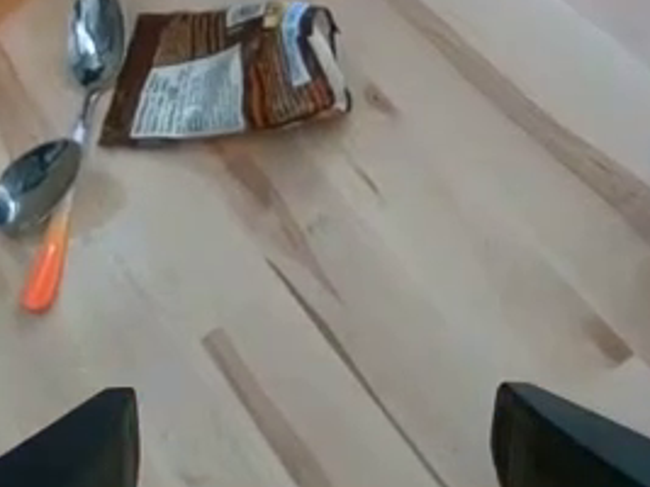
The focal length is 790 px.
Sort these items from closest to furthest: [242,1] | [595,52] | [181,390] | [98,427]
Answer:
[98,427] < [181,390] < [595,52] < [242,1]

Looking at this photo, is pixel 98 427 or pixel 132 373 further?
pixel 132 373

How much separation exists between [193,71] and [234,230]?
0.086 metres

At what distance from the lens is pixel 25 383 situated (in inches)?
13.53

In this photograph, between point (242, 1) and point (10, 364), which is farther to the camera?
point (242, 1)

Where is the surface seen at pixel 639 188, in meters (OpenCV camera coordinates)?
(0.123, -0.021, 0.328)

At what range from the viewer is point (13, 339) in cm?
35.4

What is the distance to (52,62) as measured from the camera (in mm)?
417

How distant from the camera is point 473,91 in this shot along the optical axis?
36.0cm

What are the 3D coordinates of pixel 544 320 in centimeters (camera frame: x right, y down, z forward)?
(8.4, 3.0, 31.3)

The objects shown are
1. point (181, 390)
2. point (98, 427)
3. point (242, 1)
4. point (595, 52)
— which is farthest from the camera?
point (242, 1)

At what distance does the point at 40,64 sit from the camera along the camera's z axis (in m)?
0.418

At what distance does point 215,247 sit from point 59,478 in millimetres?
281

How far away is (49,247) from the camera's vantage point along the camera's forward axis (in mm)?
366

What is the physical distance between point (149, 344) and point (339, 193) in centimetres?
10.6

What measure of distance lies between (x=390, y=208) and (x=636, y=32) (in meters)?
0.129

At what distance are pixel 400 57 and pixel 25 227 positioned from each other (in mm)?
194

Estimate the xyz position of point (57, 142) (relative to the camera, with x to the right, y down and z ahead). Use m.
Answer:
(-0.127, -0.048, 0.371)

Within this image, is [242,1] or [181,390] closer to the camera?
[181,390]

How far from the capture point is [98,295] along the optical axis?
355mm

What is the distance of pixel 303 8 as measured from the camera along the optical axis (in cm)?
34.5

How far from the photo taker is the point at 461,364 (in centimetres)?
31.2

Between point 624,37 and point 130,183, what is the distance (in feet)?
0.750
